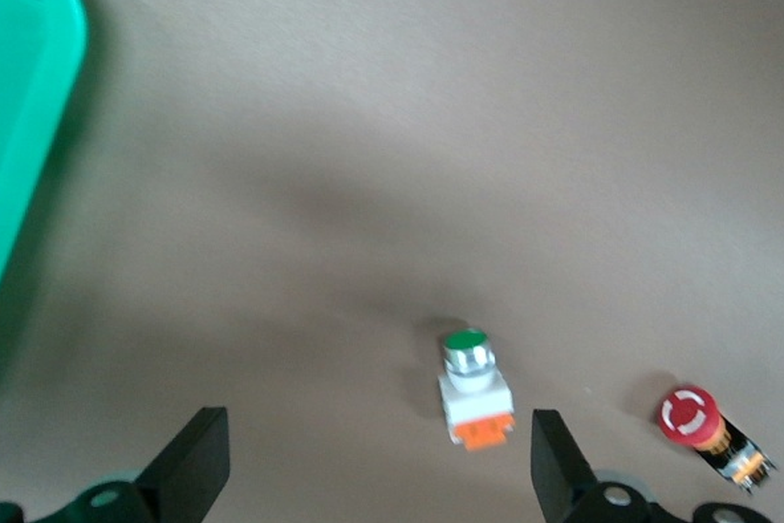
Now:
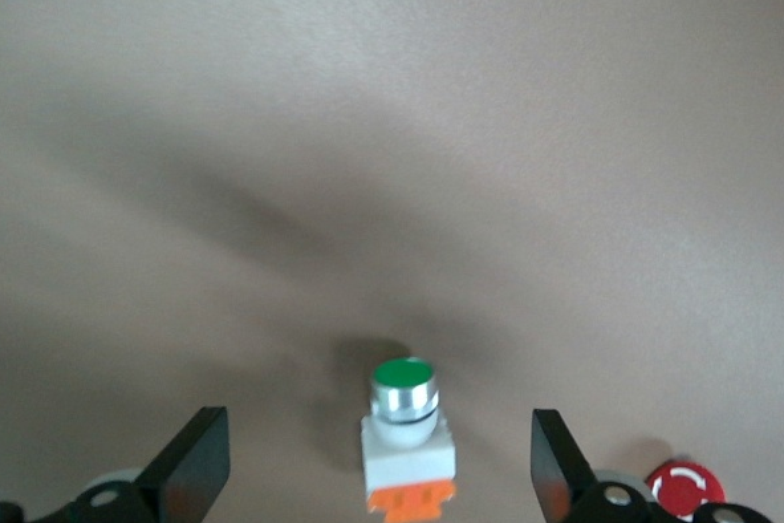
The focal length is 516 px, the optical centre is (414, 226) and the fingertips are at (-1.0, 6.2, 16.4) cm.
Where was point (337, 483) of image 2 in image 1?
[426, 427]
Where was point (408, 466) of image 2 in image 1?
[478, 405]
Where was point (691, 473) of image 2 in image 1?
[692, 394]
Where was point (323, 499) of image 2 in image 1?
[417, 440]
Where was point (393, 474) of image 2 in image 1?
[467, 412]
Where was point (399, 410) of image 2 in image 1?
[467, 366]
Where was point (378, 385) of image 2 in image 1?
[449, 349]
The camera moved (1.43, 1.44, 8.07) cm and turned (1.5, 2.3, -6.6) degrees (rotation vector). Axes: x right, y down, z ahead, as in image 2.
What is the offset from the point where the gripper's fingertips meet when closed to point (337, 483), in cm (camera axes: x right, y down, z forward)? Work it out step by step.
In image 1: (426, 427)
Lens distortion: small
Corrected for the turn = (426, 427) rotated by (-1.5, -2.3, 6.6) degrees = (381, 442)
Disparity in x = 381 − 337 = 44 px
Pixels from centre = 381 − 414 = -33 px
Depth = (focal length × move right − pixels from centre × move ahead) ÷ disparity = (516 × 1.43 − (-33) × 8.07) ÷ 44 = (737.88 − (-266.31)) ÷ 44 = 1004.19 ÷ 44 = 22.8 cm
Right of the camera = (x − centre x) × depth ÷ focal length = (337 − 414) × 22.8 ÷ 516 = -3.4 cm
Down from the camera = (y − centre y) × depth ÷ focal length = (483 − 226) × 22.8 ÷ 516 = 11.4 cm
Offset = (right, down, depth) − fingertips = (-3.4, 11.4, 22.8) − (-1.0, 6.2, 16.4) = (-2.4, 5.2, 6.4) cm
Between the fingers? no
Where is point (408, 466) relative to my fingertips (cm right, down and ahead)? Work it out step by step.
In image 1: (478, 405)
Lens distortion: small
Corrected for the turn = (478, 405) rotated by (-1.5, -2.3, 6.6) degrees = (436, 425)
Disparity in y = 425 − 466 = -41 px
Pixels from centre = 425 − 226 = 199 px
Depth = (focal length × move down − pixels from centre × move ahead) ÷ disparity = (516 × 1.44 − 199 × 8.07) ÷ (-41) = (743.04 − 1605.93) ÷ (-41) = -862.89 ÷ (-41) = 21.0 cm
Right of the camera = (x − centre x) × depth ÷ focal length = (408 − 414) × 21.0 ÷ 516 = -0.2 cm
Down from the camera = (y − centre y) × depth ÷ focal length = (466 − 226) × 21.0 ÷ 516 = 9.8 cm
Offset = (right, down, depth) − fingertips = (-0.2, 9.8, 21.0) − (-1.0, 6.2, 16.4) = (0.8, 3.6, 4.6) cm
Between the fingers? no
